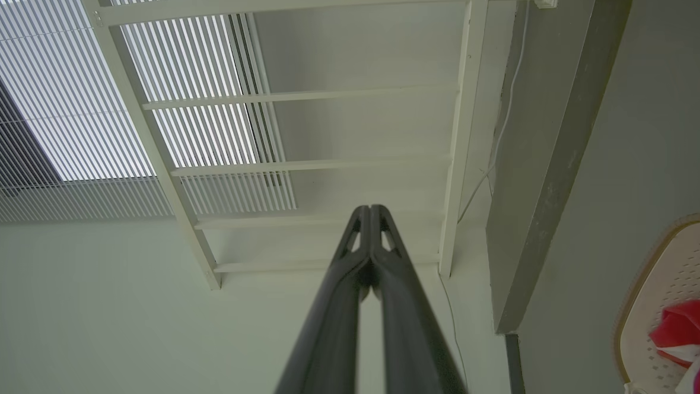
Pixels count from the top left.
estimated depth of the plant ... No plant in view
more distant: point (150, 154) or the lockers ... Not found
point (605, 378)–point (413, 186) distance ... 29.3 in
the basket distance to camera ... 12.7 in
farther target (point (223, 305), point (616, 385)) ... Point (223, 305)
